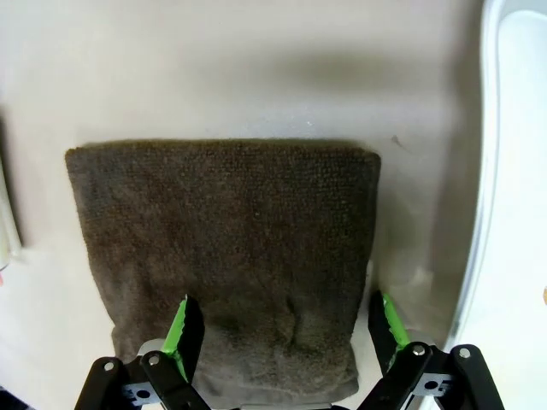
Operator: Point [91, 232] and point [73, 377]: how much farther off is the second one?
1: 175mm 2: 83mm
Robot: 2
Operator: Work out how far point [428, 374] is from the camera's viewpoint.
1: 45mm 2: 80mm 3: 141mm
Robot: 2
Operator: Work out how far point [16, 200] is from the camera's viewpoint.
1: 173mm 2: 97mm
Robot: 1
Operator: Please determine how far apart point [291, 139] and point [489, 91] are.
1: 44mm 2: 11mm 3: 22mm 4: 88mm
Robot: 4
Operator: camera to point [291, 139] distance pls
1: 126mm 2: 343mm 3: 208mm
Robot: 1
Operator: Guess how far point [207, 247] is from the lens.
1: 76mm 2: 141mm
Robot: 2
